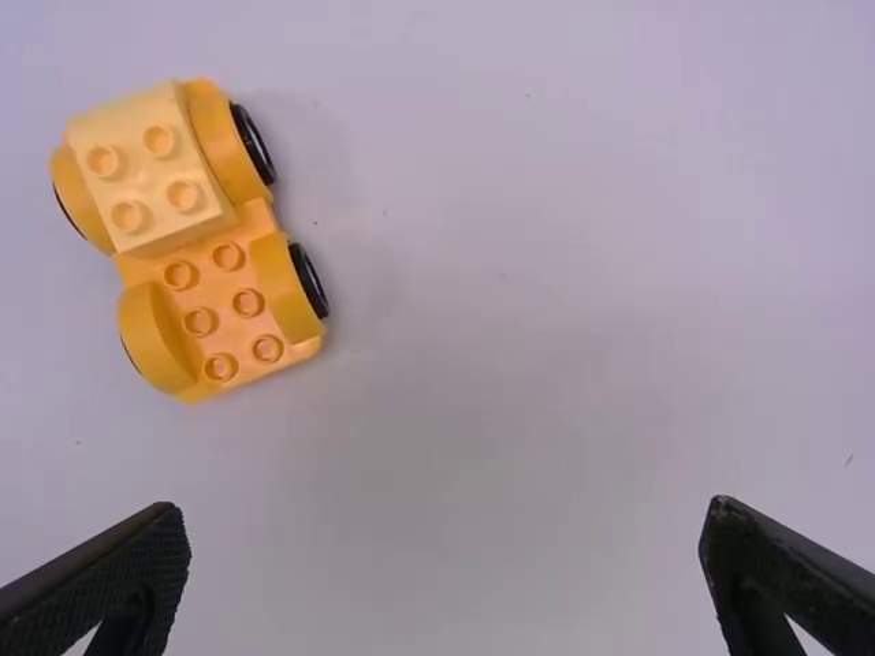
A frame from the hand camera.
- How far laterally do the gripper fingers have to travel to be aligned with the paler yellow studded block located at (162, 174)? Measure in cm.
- 7.7 centimetres to the left
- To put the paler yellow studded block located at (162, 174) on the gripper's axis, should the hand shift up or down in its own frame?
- up
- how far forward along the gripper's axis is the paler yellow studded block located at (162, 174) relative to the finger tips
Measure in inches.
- 3.1 inches
